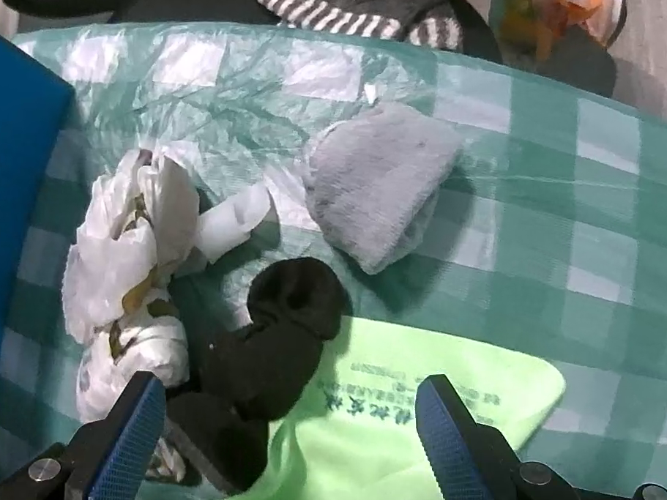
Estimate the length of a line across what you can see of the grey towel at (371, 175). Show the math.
Physical size ≈ 5.5 cm
Edge pixels: (339, 247), (404, 105)
Size in the image = √((404 − 339)² + (247 − 105)²) = 156 px
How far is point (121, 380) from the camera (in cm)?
15.3
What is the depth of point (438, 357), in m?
0.173
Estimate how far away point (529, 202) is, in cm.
17.2
